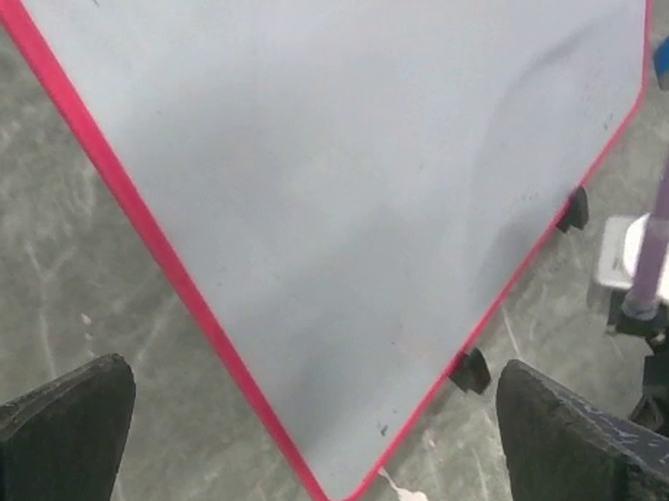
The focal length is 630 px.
[request] How far is the board at 345,102 from where the fingertips are (cm)?
[reply] Approximately 12.3 cm.
